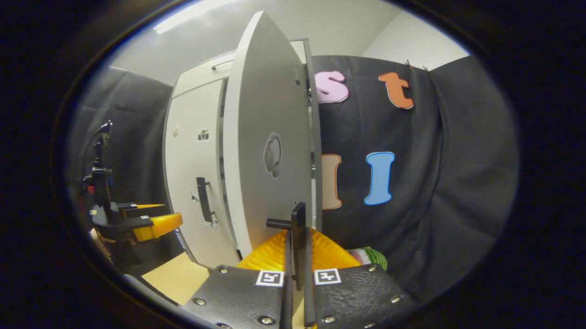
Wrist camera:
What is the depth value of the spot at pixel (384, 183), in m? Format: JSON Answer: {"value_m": 0.515}
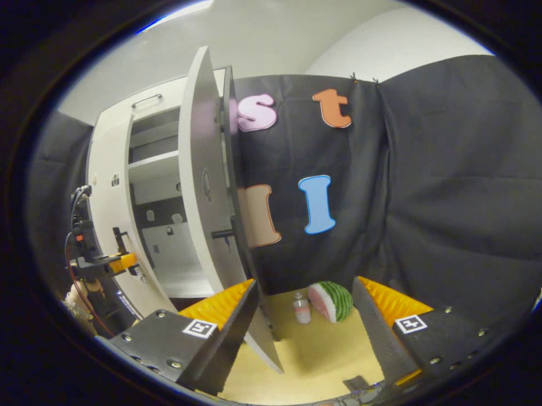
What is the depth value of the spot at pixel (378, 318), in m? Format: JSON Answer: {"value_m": 0.068}
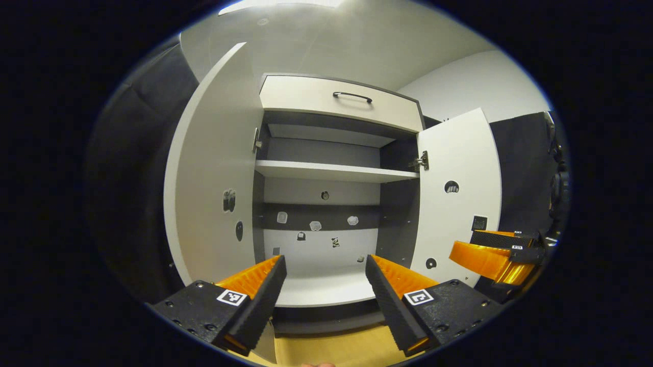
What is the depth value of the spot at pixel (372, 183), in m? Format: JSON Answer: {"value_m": 0.630}
